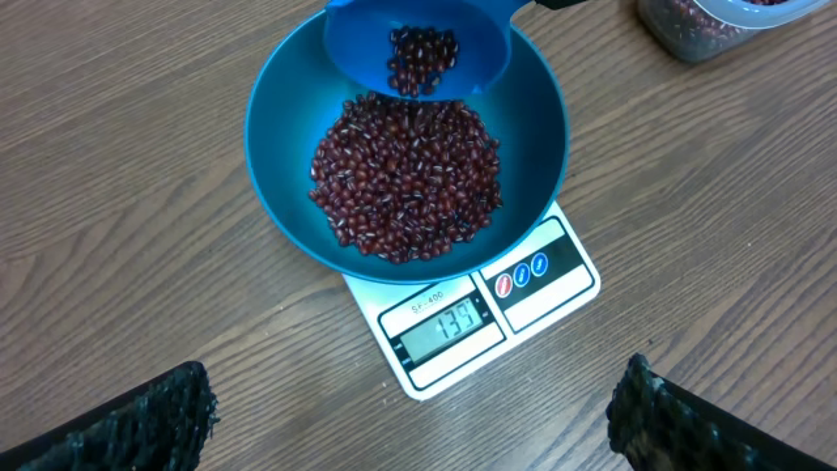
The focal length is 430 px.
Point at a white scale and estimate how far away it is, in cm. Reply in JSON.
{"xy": [446, 325], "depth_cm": 27.8}
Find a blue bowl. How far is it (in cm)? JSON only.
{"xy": [304, 89], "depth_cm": 25.7}
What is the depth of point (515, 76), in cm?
25.2
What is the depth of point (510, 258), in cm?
28.8
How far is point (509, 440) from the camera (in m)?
0.277
